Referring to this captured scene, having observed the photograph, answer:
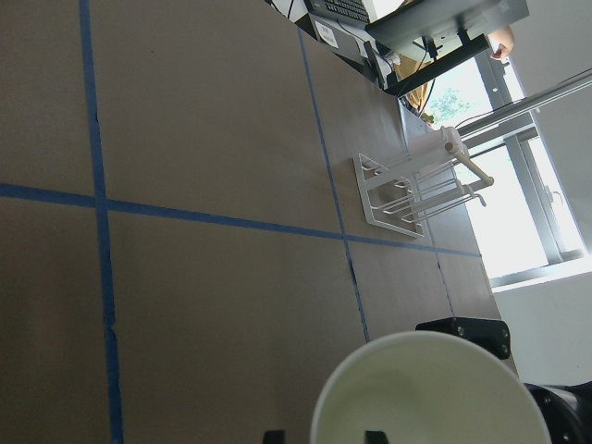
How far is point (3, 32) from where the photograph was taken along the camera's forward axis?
0.337 meters

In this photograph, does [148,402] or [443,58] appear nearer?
[148,402]

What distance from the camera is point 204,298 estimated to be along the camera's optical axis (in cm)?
41.3

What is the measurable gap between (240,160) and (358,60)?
69.9 cm

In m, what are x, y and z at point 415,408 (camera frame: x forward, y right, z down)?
(0.240, 0.067, 0.103)

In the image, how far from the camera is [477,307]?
43.47 inches

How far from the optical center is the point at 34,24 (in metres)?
0.361

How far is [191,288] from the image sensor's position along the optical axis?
40.5cm

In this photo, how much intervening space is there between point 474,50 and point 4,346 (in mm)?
1180

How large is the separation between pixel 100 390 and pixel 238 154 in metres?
0.306

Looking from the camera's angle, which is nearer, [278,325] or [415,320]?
[278,325]

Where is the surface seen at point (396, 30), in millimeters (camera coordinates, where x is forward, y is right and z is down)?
(1017, 236, -460)

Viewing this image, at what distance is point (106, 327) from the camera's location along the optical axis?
0.330m

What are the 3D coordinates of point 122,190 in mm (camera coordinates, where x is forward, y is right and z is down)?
(379, -153, -30)

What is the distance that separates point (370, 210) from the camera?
0.754m

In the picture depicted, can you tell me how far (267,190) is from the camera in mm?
548

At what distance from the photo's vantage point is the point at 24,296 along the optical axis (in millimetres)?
291

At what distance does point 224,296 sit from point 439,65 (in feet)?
3.250

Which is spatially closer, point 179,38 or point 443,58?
point 179,38

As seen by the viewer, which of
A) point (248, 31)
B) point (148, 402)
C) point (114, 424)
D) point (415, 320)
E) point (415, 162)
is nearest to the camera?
point (114, 424)

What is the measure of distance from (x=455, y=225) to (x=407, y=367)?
1021 millimetres

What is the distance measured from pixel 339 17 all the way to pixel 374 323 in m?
0.945

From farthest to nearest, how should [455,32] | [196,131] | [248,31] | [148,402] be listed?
1. [455,32]
2. [248,31]
3. [196,131]
4. [148,402]
